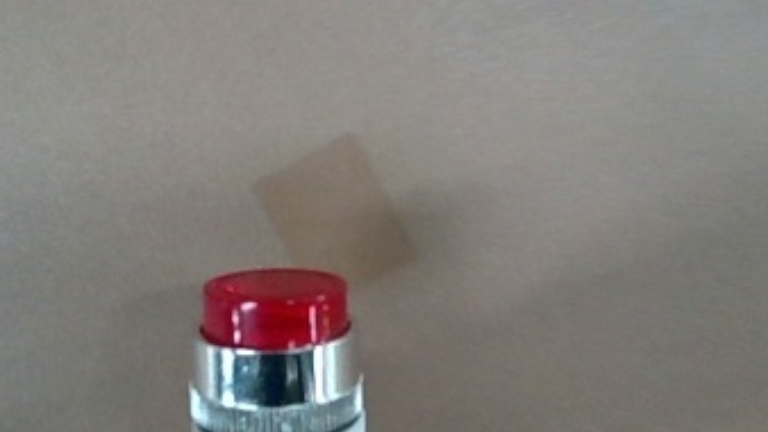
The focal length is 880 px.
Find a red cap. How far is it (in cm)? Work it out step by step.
Pixel: (276, 305)
Opposite edges: (205, 309), (346, 309)
Apparent size = 346 - 205 = 141 px
True size ≈ 2.2 cm
Depth = focal length · true size / apparent size = 880 · 2.2 / 141 = 13.7 cm
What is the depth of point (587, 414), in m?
0.186
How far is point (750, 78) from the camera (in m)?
0.177
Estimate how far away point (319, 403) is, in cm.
13.8
